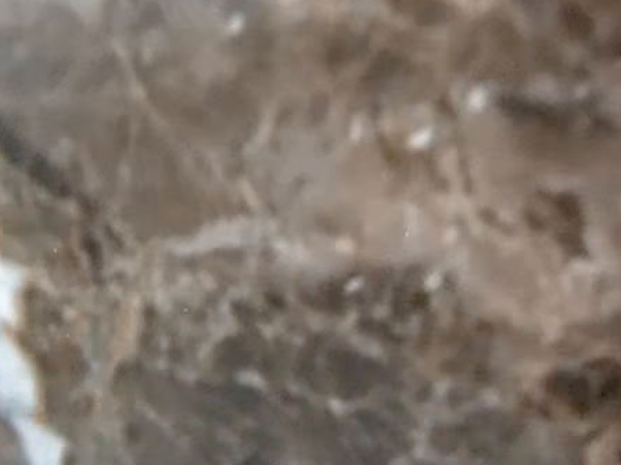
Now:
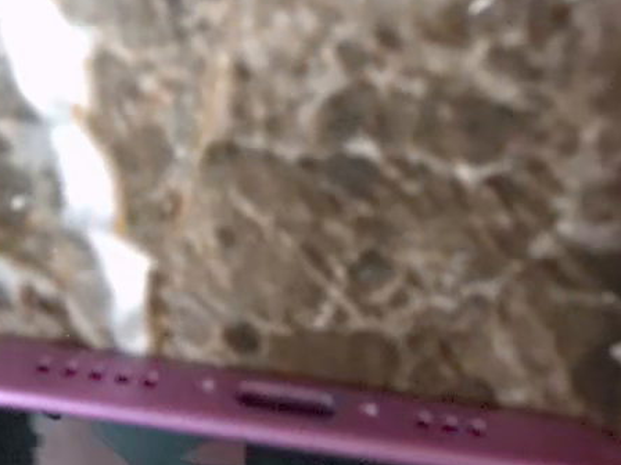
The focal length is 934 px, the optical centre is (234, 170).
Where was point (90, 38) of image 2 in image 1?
[21, 275]
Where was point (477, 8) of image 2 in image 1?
[351, 288]
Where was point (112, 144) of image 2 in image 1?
[36, 355]
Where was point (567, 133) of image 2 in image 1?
[422, 385]
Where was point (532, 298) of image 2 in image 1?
out of view
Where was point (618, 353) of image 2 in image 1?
out of view
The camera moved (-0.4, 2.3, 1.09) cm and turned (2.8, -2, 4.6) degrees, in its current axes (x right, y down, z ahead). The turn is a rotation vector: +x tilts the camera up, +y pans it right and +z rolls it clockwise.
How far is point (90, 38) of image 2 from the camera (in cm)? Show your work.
Match in image 1: (21, 275)
Lens distortion: small, but non-square pixels can throw off triangulation
Depth ≈ 7.0 cm
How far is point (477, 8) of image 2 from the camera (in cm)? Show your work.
Match in image 1: (351, 288)
Lens distortion: small, but non-square pixels can throw off triangulation
Depth ≈ 6.7 cm
